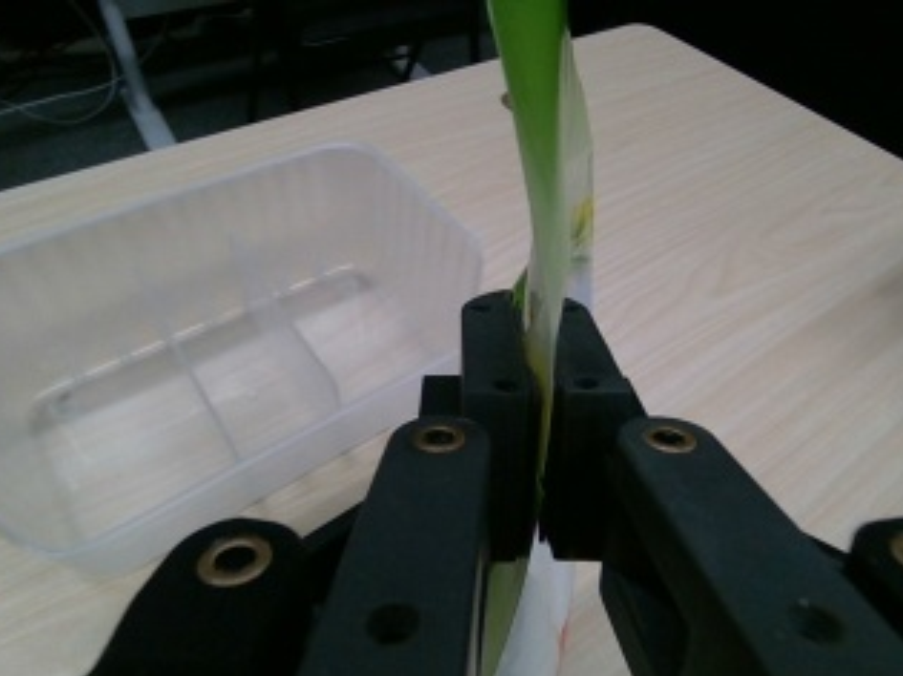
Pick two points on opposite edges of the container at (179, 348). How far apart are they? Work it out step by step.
True span ≈ 16.1 cm
Opposite edges: (153, 198), (253, 499)
Apparent span = sqrt((253 - 153)^2 + (499 - 198)^2) = 317 px
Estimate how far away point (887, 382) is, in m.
0.399
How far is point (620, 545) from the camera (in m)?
0.079
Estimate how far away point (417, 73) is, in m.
1.730
